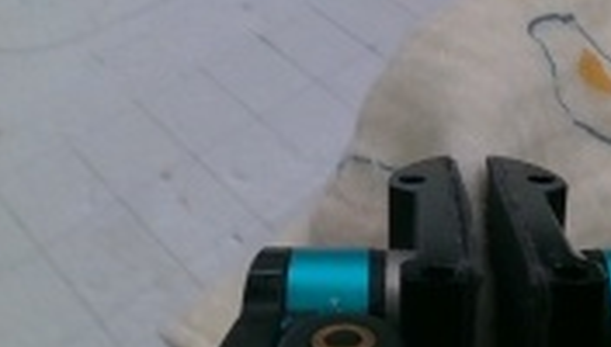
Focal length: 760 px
Of the surface at (310, 268) and the surface at (91, 74), the one sitting further away is the surface at (91, 74).
Measured in 3D, the distance from the surface at (310, 268) to the surface at (60, 105) is 0.132 meters.
In the real scene, the surface at (91, 74) and the surface at (5, 334) are separated by 0.076 meters, point to point.
Between the surface at (5, 334) and the surface at (314, 32), the more distant from the lens is the surface at (314, 32).
The surface at (578, 133) lies at a distance from the surface at (598, 300) of about 0.073 meters.
